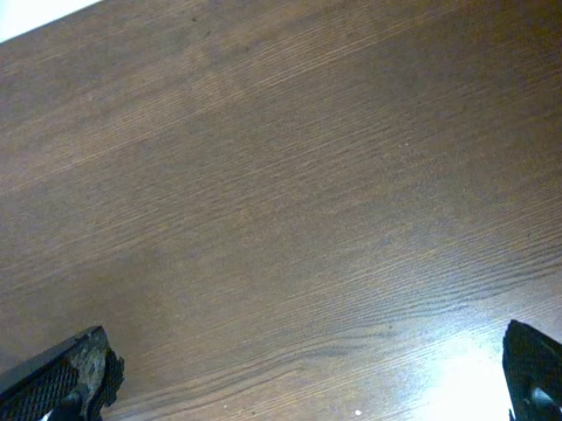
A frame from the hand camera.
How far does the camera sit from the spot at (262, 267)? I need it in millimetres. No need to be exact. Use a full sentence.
From where the picture was taken, the spot at (262, 267) is about 378 mm away.
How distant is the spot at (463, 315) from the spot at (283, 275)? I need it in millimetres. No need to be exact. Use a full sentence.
The straight-line distance between the spot at (283, 275) and the spot at (463, 315) is 180 mm.
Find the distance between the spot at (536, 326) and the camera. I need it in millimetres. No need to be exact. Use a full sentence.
The distance from the camera to the spot at (536, 326) is 360 mm.
